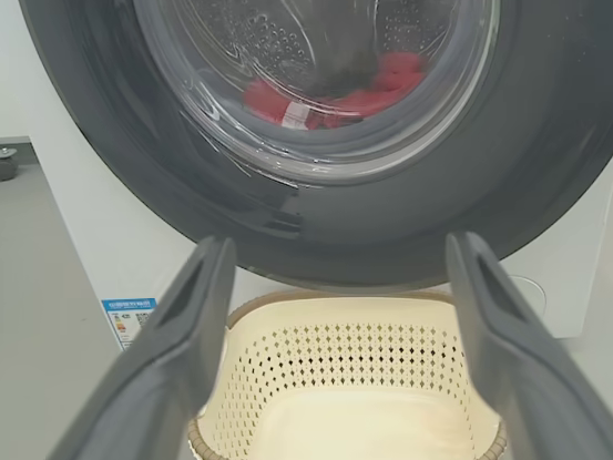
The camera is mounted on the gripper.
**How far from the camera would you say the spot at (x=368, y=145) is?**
~52.0 centimeters

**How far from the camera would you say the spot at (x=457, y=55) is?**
~47.7 centimeters

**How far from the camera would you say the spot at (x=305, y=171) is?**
~51.6 centimeters

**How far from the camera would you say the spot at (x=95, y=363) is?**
~74.8 centimeters

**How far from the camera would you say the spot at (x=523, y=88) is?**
~43.9 centimeters

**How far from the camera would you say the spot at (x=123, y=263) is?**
~60.9 centimeters

